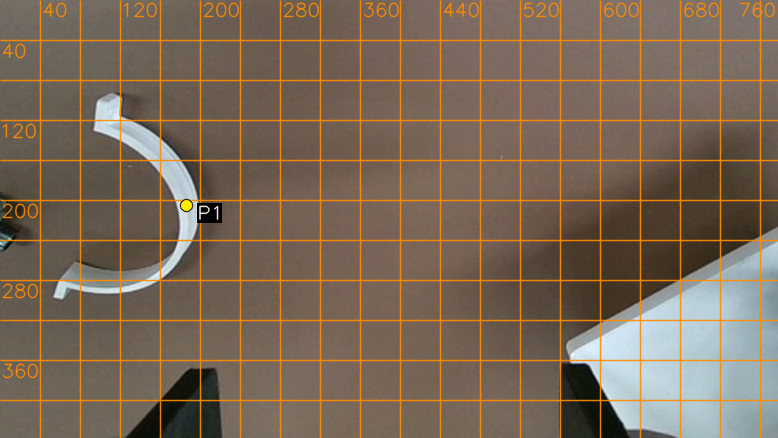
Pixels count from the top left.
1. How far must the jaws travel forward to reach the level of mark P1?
0.306 m
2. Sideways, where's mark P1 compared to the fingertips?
left by 0.188 m
